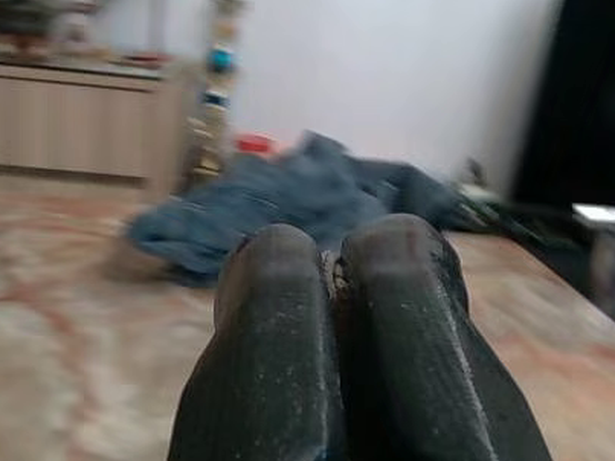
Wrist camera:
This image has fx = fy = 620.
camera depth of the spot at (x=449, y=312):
7.1 cm
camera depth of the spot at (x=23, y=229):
77.2 cm
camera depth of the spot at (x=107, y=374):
48.1 cm
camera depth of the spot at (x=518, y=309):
72.4 cm
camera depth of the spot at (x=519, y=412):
6.4 cm
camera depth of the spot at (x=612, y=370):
60.5 cm
